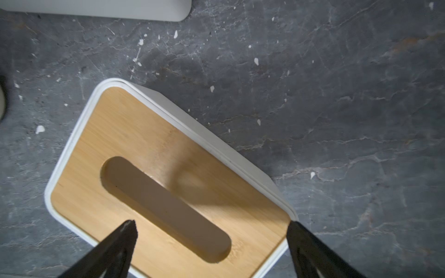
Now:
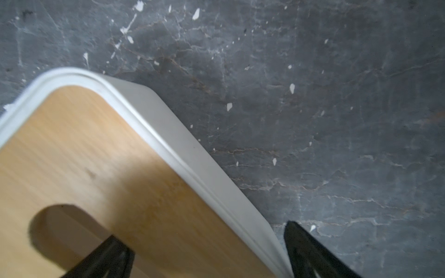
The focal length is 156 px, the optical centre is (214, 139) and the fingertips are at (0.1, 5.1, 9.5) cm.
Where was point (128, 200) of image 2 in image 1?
[147, 147]
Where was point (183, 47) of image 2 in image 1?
[172, 58]
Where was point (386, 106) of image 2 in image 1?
[346, 50]
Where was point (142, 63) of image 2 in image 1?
[149, 76]
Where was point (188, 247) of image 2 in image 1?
[188, 173]
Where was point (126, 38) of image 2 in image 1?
[137, 64]
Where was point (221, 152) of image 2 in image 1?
[215, 124]
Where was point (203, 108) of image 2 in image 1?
[194, 95]
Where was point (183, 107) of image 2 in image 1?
[180, 98]
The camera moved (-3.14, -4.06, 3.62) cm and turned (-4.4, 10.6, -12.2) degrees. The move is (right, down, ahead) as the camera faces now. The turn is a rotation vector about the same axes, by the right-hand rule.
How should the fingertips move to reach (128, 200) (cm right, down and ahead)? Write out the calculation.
Match in image 1: (147, 147)
Lens distortion: small
With the camera's turn undone = (147, 147) rotated by (4.4, -10.6, 12.2) degrees = (110, 116)
Disparity in y = 116 - 200 = -84 px
Pixels from centre = 116 - 139 = -23 px
Depth = (focal length * move down - pixels from centre * move ahead) / disparity = (156 * (-4.06) - (-23) * 3.62) / (-84) = (-633.36 - (-83.26)) / (-84) = -550.1 / (-84) = 6.5 cm
Right of the camera ≈ -3.6 cm
Down from the camera ≈ 2.4 cm
From the fingertips = (right, down, depth) - fingertips = (-3.6, 2.4, 6.5) - (0.1, 5.1, 9.5) = (-3.7, -2.7, -3.0) cm
Between the fingers? no
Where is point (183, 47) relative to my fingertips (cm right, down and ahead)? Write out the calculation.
Match in image 1: (172, 58)
Lens distortion: small
With the camera's turn undone = (172, 58) rotated by (4.4, -10.6, 12.2) degrees = (158, 25)
Disparity in x = 158 - 183 = -25 px
Pixels from centre = 158 - 214 = -56 px
Depth = (focal length * move right - pixels from centre * move ahead) / disparity = (156 * (-3.14) - (-56) * 3.62) / (-25) = (-489.84 - (-202.72)) / (-25) = -287.12 / (-25) = 11.5 cm
Right of the camera ≈ -2.3 cm
Down from the camera ≈ -6.3 cm
From the fingertips = (right, down, depth) - fingertips = (-2.3, -6.3, 11.5) - (0.1, 5.1, 9.5) = (-2.4, -11.4, 2.0) cm
Between the fingers? no
